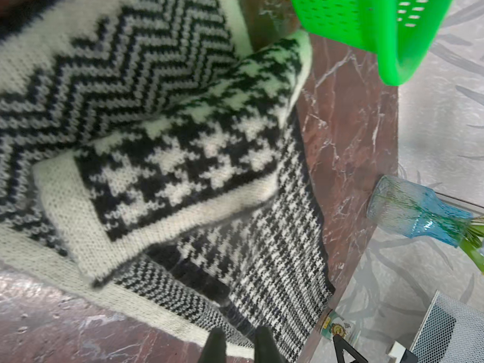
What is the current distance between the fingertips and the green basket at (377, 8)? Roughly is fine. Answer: Roughly 171 mm
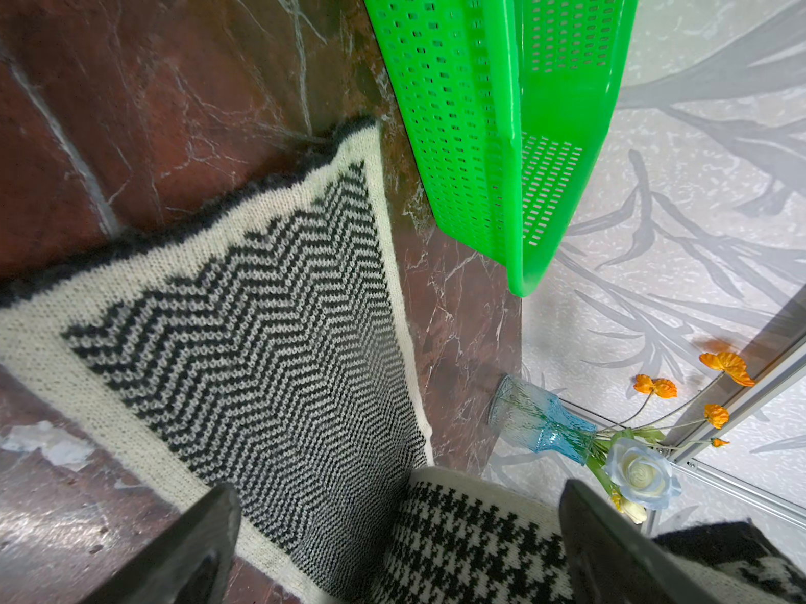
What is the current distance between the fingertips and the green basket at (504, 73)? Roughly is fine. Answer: Roughly 155 mm
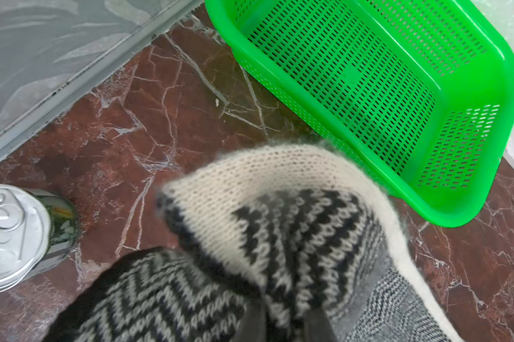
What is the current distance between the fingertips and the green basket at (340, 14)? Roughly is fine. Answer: Roughly 400 mm
